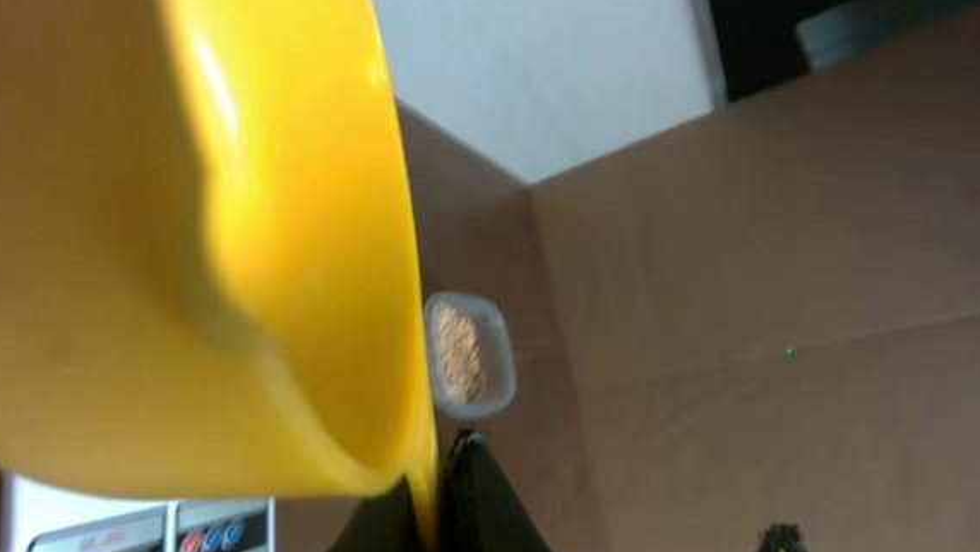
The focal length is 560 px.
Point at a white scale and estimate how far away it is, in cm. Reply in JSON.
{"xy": [76, 537], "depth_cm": 26.8}
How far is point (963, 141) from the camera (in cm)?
75.2
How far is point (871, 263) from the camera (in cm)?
79.1
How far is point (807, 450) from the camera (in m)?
0.81
